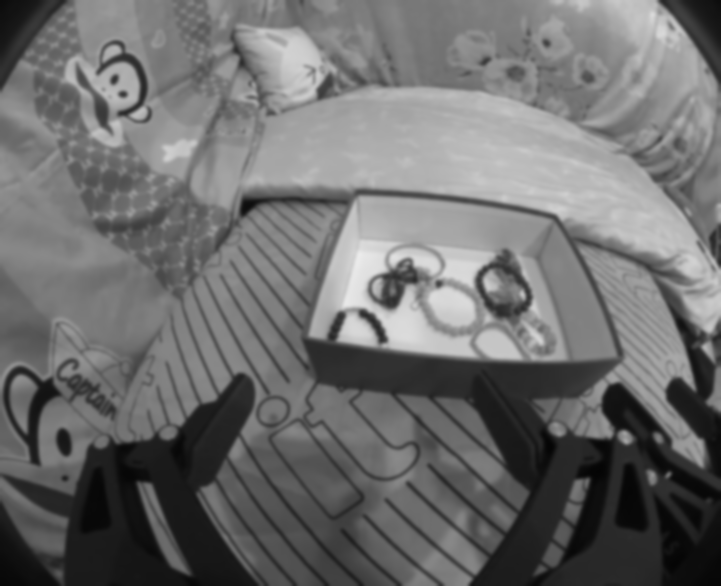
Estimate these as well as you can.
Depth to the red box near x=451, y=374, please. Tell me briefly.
157 millimetres or so.
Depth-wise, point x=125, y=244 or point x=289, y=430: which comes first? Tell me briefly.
Point x=289, y=430.
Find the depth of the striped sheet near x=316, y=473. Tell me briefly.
The striped sheet near x=316, y=473 sits about 158 millimetres away.
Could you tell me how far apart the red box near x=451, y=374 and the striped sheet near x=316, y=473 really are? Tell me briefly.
Estimated: 112 millimetres.
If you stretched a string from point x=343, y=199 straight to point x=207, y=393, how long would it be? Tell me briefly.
Somewhere around 282 millimetres.
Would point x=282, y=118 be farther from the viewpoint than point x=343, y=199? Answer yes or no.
yes
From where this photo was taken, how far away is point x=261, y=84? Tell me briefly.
607 millimetres, roughly.
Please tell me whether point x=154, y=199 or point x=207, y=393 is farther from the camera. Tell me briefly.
Point x=154, y=199 is deeper.
